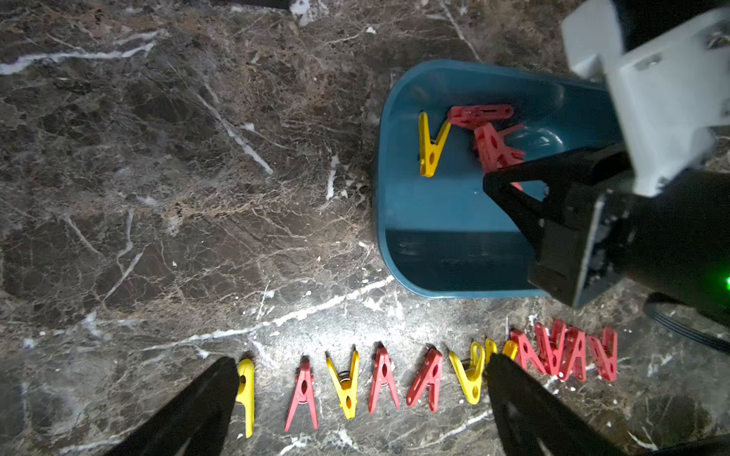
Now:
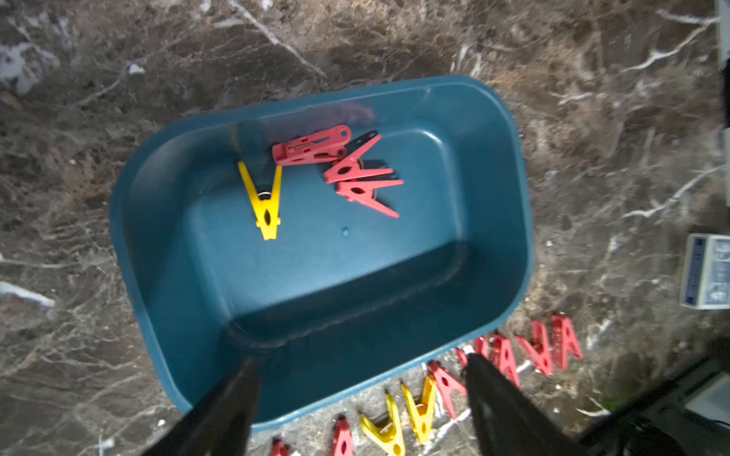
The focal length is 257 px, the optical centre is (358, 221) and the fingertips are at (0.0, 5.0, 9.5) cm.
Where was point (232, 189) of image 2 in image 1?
[410, 131]
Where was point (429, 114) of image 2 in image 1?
[562, 117]
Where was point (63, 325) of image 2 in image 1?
[272, 191]
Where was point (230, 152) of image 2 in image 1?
[421, 103]
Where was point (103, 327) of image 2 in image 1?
[295, 202]
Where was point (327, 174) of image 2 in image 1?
[478, 142]
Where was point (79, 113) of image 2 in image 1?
[329, 48]
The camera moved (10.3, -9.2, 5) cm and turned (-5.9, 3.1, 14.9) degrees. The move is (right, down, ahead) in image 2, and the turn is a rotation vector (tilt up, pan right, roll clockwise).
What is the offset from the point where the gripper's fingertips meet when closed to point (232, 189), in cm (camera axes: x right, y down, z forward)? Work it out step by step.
Match in image 1: (410, 131)
Lens distortion: small
Corrected for the turn = (410, 131) rotated by (5.9, -3.1, -14.9) degrees = (369, 92)
Shift in x = 369 - 232 = 137 px
Pixels from centre = 369 - 358 = 11 px
Depth = (focal length × move right - pixels from centre × move ahead) / shift = (257 × 10.3 - 11 × 5) / 137 = (2647.1 - 55) / 137 = 2592.1 / 137 = 18.9 cm
Right of the camera ≈ -9.3 cm
Down from the camera ≈ -2.2 cm
From the fingertips = (right, down, depth) - fingertips = (-9.3, -2.2, 18.9) - (0.0, 5.0, 9.5) = (-9.3, -7.2, 9.4) cm
Between the fingers? no
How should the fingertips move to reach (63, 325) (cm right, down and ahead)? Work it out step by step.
Match in image 1: (272, 191)
Lens distortion: small
Corrected for the turn = (272, 191) rotated by (5.9, -3.1, -14.9) degrees = (247, 189)
Shift in x = 247 - 63 = 184 px
Pixels from centre = 247 - 358 = -111 px
Depth = (focal length × move right - pixels from centre × move ahead) / shift = (257 × 10.3 - (-111) × 5) / 184 = (2647.1 - (-555)) / 184 = 3202.1 / 184 = 17.4 cm
Right of the camera ≈ -20.1 cm
Down from the camera ≈ 6.7 cm
From the fingertips = (right, down, depth) - fingertips = (-20.1, 6.7, 17.4) - (0.0, 5.0, 9.5) = (-20.1, 1.7, 7.9) cm
Between the fingers? no
